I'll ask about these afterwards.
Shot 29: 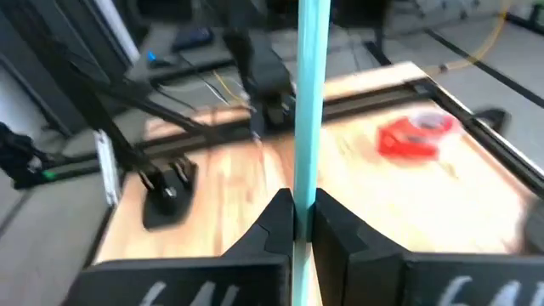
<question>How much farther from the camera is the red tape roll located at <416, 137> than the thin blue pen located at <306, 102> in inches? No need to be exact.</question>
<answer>approx. 16 inches</answer>
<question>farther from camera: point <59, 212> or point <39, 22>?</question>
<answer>point <59, 212></answer>
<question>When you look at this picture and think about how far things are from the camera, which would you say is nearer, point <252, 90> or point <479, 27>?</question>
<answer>point <252, 90></answer>
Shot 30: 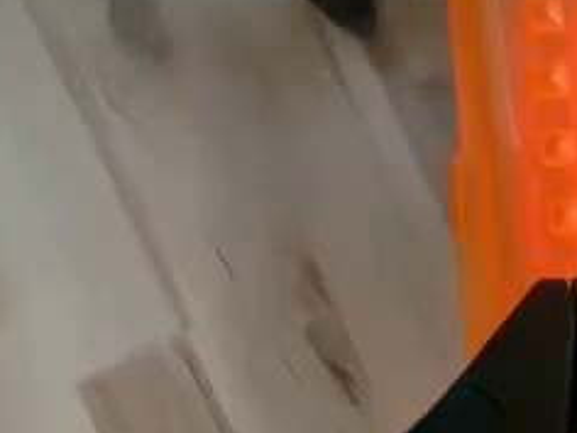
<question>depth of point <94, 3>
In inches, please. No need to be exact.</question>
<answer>approx. 11 inches</answer>
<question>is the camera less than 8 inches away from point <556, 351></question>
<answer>yes</answer>
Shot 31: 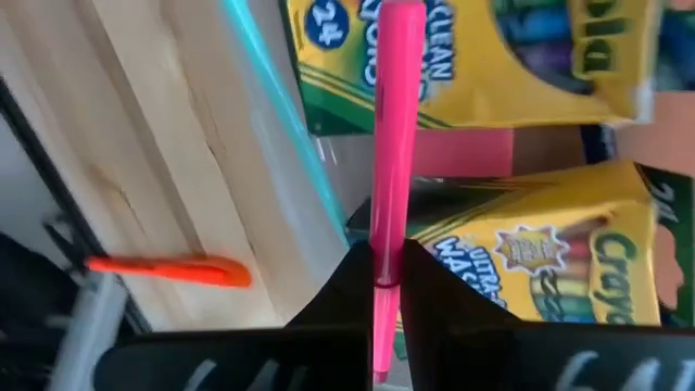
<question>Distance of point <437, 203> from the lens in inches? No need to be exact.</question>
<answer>approx. 5 inches</answer>
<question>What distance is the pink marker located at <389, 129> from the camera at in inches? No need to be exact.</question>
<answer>approx. 3 inches</answer>
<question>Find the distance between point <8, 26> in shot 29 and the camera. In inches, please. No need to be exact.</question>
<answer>approx. 17 inches</answer>
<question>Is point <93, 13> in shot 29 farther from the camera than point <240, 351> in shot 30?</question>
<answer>yes</answer>
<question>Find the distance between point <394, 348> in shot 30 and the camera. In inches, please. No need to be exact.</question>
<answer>approx. 10 inches</answer>
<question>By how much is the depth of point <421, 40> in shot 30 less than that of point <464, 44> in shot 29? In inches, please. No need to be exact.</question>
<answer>95 inches</answer>
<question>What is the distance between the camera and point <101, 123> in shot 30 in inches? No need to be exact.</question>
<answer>approx. 11 inches</answer>
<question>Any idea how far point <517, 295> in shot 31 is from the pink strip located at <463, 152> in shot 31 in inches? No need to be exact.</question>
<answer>approx. 2 inches</answer>
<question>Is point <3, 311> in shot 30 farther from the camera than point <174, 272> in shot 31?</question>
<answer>yes</answer>
